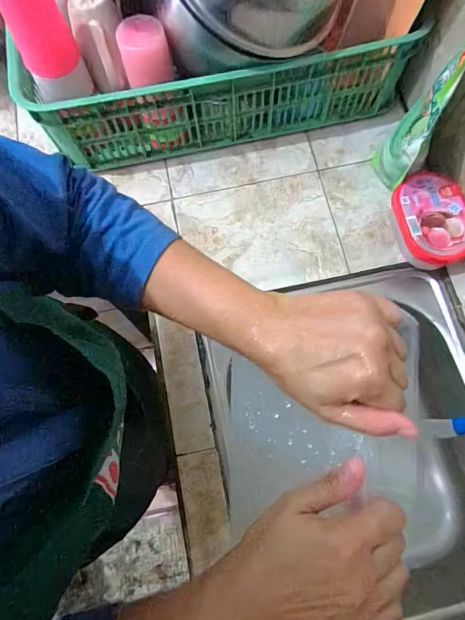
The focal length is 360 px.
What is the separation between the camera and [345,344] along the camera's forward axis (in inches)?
9.12

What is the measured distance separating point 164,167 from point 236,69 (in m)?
0.189

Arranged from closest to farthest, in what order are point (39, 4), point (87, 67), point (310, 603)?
point (310, 603) → point (39, 4) → point (87, 67)

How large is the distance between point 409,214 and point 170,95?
0.381 metres

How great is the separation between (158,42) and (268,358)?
1.562 feet

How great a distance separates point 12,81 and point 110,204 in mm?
338

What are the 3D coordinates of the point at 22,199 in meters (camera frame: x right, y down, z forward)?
(-0.147, -0.076, 0.263)

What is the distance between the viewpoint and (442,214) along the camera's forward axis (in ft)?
1.741

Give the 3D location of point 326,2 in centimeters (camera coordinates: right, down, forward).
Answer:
(11.9, -38.7, 47.6)

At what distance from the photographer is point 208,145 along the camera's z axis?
63.2cm

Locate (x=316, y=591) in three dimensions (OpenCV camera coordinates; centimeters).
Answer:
(5.3, 17.6, 21.8)

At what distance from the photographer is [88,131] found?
1.883 ft

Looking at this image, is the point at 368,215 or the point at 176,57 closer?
the point at 176,57

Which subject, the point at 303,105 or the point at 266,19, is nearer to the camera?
the point at 266,19

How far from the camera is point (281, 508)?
0.251m

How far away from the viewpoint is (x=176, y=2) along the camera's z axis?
1.588 feet

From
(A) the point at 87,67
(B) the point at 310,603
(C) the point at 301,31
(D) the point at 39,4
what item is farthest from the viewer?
(A) the point at 87,67

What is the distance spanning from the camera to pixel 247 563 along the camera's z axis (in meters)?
0.240

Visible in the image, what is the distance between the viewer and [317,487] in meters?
0.250

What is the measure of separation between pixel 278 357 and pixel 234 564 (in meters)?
0.146

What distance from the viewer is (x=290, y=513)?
0.245 m

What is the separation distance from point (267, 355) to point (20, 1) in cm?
49.7

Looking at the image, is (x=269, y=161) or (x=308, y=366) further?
(x=269, y=161)
